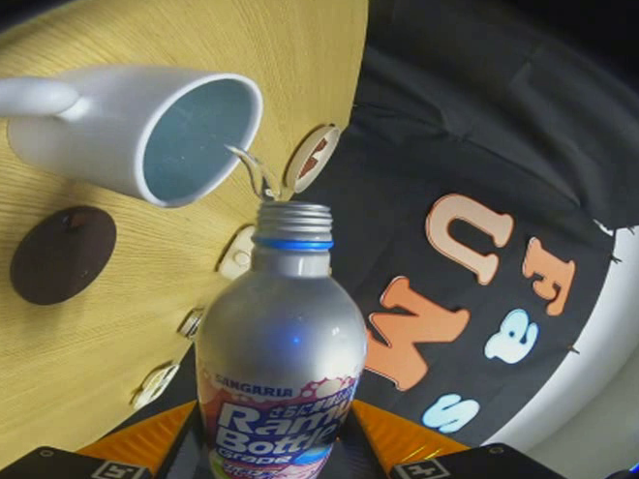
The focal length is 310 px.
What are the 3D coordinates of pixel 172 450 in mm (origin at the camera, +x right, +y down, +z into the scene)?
(-50, 86, 77)

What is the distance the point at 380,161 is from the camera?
0.911m

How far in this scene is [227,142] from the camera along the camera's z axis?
157 millimetres

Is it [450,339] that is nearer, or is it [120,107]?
[120,107]

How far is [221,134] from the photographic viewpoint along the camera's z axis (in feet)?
0.506

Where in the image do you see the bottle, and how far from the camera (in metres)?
[279, 357], 0.091 metres

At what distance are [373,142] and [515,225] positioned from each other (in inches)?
22.16

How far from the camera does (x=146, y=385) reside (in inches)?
15.17

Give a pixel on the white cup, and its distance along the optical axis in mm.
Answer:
(138, 129), 85 mm

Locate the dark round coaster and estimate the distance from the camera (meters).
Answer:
(62, 254), 0.167 meters

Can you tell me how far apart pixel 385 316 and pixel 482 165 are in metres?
0.677

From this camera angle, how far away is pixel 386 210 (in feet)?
2.897

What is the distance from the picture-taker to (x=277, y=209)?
0.108 m

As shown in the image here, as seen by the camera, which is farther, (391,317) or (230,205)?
(391,317)

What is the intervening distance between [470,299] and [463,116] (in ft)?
2.248

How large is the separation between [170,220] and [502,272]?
37.64 inches

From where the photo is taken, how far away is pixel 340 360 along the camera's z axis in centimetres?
9.9

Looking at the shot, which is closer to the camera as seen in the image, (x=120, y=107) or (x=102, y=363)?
(x=120, y=107)

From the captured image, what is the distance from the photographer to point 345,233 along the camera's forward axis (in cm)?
86.8

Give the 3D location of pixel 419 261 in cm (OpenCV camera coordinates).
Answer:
(28.9, 6.4, 86.2)
